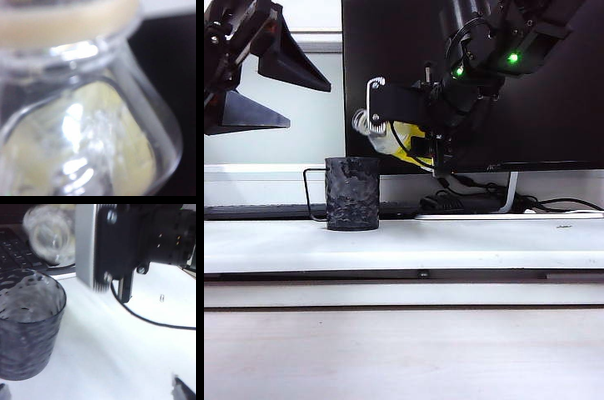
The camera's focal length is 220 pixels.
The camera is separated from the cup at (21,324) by 182 millimetres.
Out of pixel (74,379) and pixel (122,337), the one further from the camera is pixel (122,337).
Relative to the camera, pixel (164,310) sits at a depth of 405 millimetres.
